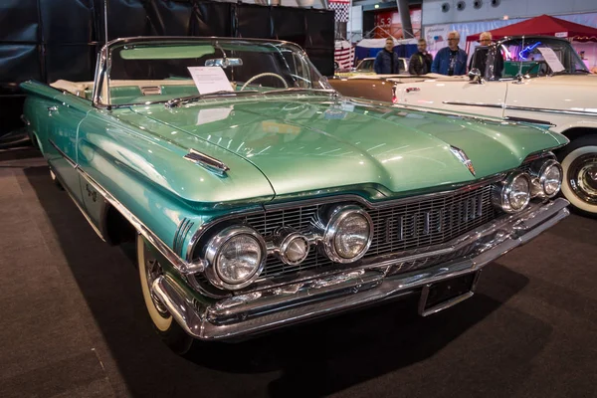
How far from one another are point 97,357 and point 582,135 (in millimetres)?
4071

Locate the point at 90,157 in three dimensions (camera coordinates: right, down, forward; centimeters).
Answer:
(-102, -20, 245)

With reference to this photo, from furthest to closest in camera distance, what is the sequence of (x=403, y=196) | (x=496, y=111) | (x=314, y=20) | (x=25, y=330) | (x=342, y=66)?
1. (x=342, y=66)
2. (x=314, y=20)
3. (x=496, y=111)
4. (x=25, y=330)
5. (x=403, y=196)

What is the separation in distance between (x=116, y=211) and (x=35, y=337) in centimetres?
68

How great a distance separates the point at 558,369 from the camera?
2.11 metres

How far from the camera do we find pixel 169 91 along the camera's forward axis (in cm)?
321

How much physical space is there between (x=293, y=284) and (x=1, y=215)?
10.8ft

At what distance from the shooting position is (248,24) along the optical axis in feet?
23.1

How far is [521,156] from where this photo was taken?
7.38ft

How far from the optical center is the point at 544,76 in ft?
15.8

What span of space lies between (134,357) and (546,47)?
15.7 ft

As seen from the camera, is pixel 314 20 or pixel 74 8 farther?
pixel 314 20

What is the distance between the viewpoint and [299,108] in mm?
2650

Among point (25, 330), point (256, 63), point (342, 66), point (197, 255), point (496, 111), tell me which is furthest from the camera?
point (342, 66)

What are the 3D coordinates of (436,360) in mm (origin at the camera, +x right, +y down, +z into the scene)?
(593, 696, 2166)

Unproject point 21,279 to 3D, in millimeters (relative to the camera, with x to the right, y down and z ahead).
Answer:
(-1582, 457, 2873)

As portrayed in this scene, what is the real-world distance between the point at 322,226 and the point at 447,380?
2.94 ft

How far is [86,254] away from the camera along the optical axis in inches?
127

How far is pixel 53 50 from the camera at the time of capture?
585cm

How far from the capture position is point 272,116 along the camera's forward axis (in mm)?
2389

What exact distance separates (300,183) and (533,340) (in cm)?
149

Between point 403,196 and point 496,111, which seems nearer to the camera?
point 403,196

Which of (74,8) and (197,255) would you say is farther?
(74,8)
